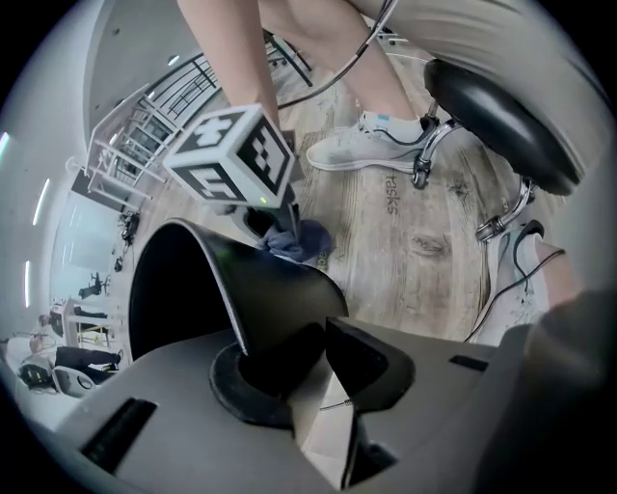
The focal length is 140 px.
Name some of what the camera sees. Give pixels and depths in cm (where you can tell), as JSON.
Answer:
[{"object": "cloth", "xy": [296, 239], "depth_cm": 20.0}, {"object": "thin black wall", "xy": [259, 310]}]

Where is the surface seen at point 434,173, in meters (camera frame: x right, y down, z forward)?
(0.294, -0.174, 0.259)

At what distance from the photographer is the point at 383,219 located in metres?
0.28

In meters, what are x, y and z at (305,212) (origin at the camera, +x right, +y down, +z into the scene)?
(-0.011, -0.082, 0.343)

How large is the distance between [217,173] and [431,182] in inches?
15.49

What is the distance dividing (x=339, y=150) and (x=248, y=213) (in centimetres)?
25.5

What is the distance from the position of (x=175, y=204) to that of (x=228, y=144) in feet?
3.17

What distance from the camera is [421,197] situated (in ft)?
0.85

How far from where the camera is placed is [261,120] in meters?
0.08

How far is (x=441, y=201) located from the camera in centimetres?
24.3

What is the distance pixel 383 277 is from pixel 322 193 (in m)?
0.23

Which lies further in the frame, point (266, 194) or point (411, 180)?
point (411, 180)

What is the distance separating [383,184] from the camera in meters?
0.30

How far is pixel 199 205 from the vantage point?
0.54 m

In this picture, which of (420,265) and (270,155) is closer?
(270,155)

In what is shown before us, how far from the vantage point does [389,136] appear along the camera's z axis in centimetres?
21.8

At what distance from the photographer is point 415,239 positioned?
24.8 centimetres

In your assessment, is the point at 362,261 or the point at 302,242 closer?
the point at 302,242
